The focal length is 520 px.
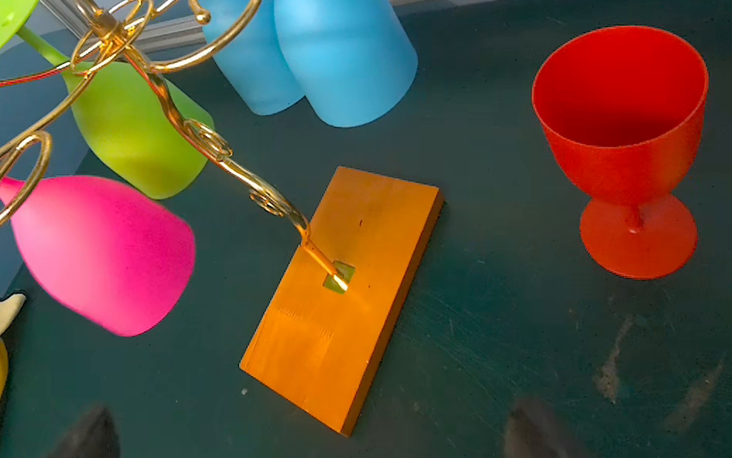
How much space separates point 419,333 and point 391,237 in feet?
0.27

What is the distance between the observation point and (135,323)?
311mm

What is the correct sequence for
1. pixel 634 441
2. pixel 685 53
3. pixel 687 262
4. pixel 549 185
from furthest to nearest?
pixel 549 185 > pixel 687 262 > pixel 634 441 > pixel 685 53

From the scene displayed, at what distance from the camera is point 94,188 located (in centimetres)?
29.5

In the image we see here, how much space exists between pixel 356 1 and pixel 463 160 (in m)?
0.25

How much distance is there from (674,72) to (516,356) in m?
0.22

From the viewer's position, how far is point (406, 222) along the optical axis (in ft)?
1.63

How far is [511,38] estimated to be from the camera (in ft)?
1.87

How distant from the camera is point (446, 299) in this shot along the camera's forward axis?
47.0 cm

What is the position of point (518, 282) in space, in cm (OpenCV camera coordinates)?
(12.0, 3.6, 45.2)

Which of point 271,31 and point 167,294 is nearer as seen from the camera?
point 167,294

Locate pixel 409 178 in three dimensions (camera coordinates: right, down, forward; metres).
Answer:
(0.042, -0.052, 0.541)

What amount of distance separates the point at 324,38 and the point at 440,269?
0.24 m

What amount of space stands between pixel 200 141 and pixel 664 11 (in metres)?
0.45

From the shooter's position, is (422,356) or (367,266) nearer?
(422,356)

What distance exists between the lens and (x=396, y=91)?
355 millimetres

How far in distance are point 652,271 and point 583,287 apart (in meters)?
0.05

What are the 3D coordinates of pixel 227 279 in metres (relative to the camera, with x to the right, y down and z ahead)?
(-0.158, 0.050, 0.581)

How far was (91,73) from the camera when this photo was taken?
0.881 ft

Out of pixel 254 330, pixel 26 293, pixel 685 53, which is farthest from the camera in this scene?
pixel 26 293

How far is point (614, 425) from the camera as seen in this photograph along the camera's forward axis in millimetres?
388

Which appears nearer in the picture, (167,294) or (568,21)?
(167,294)

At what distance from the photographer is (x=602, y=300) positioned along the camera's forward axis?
423mm
